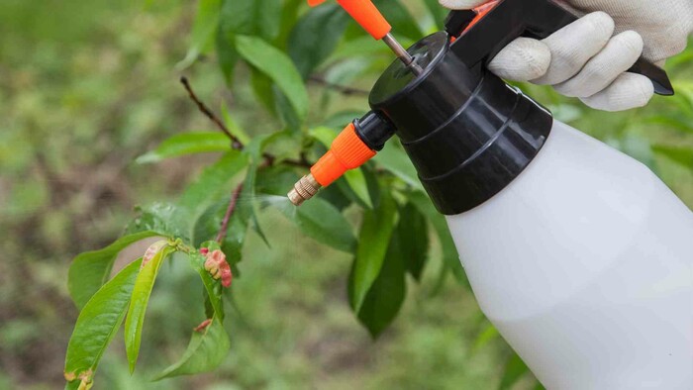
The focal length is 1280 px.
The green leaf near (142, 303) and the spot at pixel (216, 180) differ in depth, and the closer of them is the green leaf near (142, 303).
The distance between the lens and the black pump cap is 624mm.
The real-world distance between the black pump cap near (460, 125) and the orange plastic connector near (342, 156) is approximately 66mm.
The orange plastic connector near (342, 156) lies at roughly 652mm from the camera.
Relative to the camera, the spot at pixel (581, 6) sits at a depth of 685mm.
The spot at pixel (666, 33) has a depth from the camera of 701mm.
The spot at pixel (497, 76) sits 651mm from the camera.
